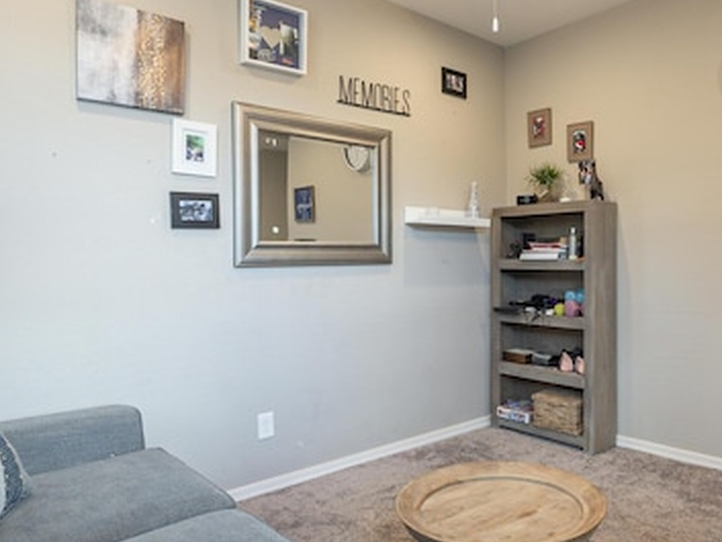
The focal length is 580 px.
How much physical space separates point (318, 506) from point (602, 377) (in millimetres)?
1653

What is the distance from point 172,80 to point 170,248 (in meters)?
0.71

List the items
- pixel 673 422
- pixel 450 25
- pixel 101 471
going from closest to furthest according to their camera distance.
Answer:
pixel 101 471 → pixel 673 422 → pixel 450 25

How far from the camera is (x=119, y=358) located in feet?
8.48

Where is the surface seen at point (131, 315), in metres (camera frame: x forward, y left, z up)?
(2.60, 0.90, -0.18)

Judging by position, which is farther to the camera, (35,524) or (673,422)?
(673,422)

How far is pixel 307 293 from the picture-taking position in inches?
120

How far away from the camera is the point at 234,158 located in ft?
9.23

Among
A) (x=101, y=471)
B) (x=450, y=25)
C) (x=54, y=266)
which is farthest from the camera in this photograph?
(x=450, y=25)

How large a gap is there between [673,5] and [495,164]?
4.67 ft

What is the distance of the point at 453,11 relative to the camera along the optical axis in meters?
3.36

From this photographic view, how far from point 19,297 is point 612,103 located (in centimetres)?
302

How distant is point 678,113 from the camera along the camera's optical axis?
2885 mm

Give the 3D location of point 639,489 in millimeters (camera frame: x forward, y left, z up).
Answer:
(2551, -1319, -1042)

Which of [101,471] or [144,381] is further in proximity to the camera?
[144,381]

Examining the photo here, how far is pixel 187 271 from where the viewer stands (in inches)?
107

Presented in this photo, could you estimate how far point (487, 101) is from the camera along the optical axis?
149 inches

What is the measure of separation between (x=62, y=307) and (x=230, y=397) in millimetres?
778

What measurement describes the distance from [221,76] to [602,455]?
9.01ft

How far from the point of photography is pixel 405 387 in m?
3.39

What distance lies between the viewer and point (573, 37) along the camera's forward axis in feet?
11.2

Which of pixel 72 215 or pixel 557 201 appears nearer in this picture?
pixel 72 215

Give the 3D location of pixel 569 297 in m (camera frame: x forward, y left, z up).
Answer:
(3.27, -1.25, -0.16)
